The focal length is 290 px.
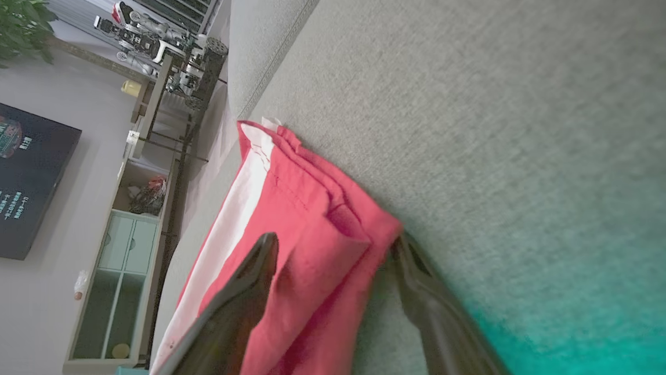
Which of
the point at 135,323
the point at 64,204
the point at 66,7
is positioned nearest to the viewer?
the point at 135,323

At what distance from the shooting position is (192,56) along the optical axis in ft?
8.741

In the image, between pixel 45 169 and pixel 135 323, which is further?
pixel 45 169

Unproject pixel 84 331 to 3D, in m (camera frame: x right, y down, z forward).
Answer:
(-1.488, 0.856, 1.569)

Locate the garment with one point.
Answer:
(301, 216)

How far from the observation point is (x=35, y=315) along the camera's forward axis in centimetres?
165.4

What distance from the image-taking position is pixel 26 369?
1.488 m

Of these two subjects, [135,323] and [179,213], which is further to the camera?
[179,213]

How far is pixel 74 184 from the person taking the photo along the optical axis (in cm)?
223.5

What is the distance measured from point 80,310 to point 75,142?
5.003 feet

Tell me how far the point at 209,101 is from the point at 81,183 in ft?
4.154

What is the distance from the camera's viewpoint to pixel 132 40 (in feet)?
7.951

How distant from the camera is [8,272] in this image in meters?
1.687

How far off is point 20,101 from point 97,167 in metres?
0.816

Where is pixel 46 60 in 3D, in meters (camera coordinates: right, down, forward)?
(-2.717, -1.209, 2.669)

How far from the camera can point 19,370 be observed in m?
1.466

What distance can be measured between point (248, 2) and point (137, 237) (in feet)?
6.739

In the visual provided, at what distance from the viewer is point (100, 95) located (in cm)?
284.7
